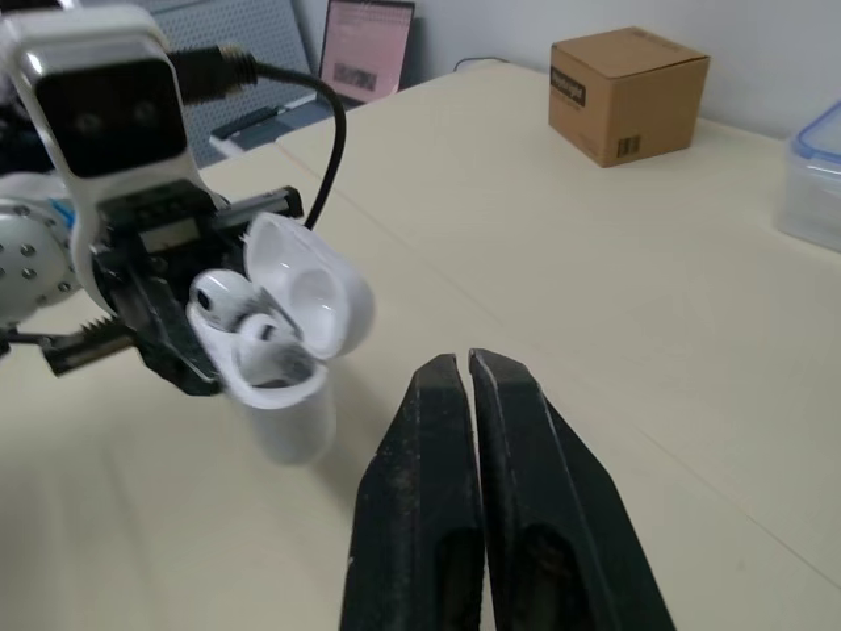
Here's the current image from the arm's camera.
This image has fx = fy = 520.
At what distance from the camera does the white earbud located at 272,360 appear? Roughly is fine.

11 cm

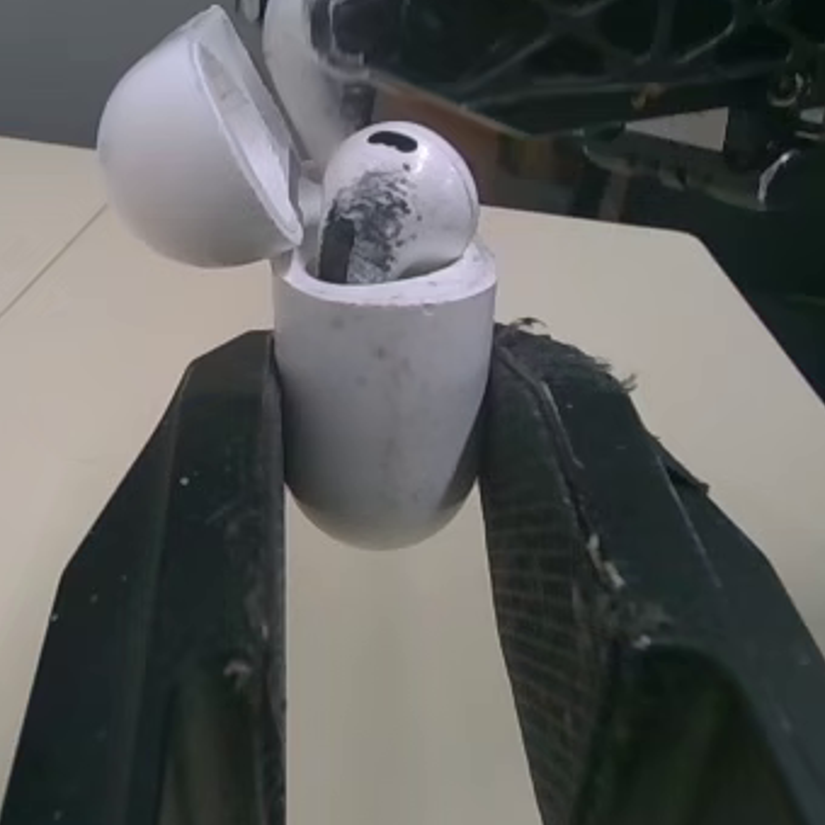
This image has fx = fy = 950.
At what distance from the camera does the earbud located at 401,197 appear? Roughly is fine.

8 cm

